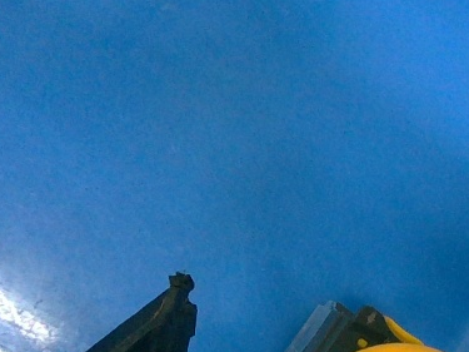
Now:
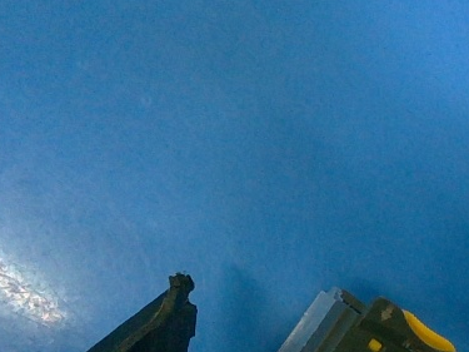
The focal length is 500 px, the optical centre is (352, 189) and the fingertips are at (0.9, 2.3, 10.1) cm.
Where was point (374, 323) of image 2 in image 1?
[361, 326]
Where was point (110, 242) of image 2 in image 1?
[145, 264]
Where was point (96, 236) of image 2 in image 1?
[134, 258]
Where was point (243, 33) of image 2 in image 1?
[256, 88]
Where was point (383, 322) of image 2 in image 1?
[368, 325]
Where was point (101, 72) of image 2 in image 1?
[138, 124]
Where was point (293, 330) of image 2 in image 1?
[295, 336]
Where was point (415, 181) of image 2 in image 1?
[404, 207]
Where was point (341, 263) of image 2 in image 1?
[337, 279]
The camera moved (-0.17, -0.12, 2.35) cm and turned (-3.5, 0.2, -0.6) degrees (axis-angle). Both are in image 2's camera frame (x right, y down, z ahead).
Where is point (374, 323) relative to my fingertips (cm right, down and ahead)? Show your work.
Match in image 1: (361, 326)
Lens distortion: small
Corrected for the turn = (361, 326) rotated by (3.5, -0.2, 0.6) degrees = (358, 294)
Disparity in y = 294 - 323 = -29 px
Pixels from centre = 294 - 189 = 105 px
Depth = (focal length · move down - pixels from centre · move ahead) / disparity = (500 · (-0.12) - 105 · 2.35) / (-29) = (-60 - 246.75) / (-29) = -306.75 / (-29) = 10.6 cm
Right of the camera = (x - centre x) · depth / focal length = (374 - 352) · 10.6 / 500 = 0.5 cm
Down from the camera = (y - centre y) · depth / focal length = (323 - 189) · 10.6 / 500 = 2.8 cm
Offset = (right, down, depth) - fingertips = (0.5, 2.8, 10.6) - (0.9, 2.3, 10.1) = (-0.4, 0.5, 0.5) cm
Is that point where the fingertips would close? yes
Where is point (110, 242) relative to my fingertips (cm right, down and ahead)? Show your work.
Match in image 1: (145, 264)
Lens distortion: small
Corrected for the turn = (145, 264) rotated by (3.5, -0.2, 0.6) degrees = (144, 231)
Disparity in x = 144 - 110 = 34 px
Pixels from centre = 144 - 352 = -208 px
Depth = (focal length · move right - pixels from centre · move ahead) / disparity = (500 · (-0.17) - (-208) · 2.35) / 34 = (-85 - (-488.8)) / 34 = 403.8 / 34 = 11.9 cm
Right of the camera = (x - centre x) · depth / focal length = (110 - 352) · 11.9 / 500 = -5.8 cm
Down from the camera = (y - centre y) · depth / focal length = (242 - 189) · 11.9 / 500 = 1.3 cm
Offset = (right, down, depth) - fingertips = (-5.8, 1.3, 11.9) - (0.9, 2.3, 10.1) = (-6.7, -1.0, 1.8) cm
Is that point where the fingertips would close? no
